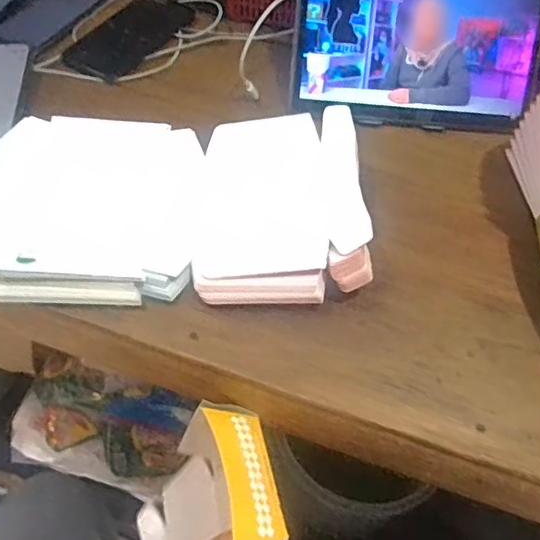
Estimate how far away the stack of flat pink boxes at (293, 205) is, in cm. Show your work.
Endpoints: (284, 115), (284, 304)
Physical size ≈ 16.2 cm
Size in pixels = 304 − 115 = 189 px
Focal length ≈ 580 px
Distance from the camera = focal length × physical size / size in pixels = 580 × 16.2 / 189 = 49.7 cm
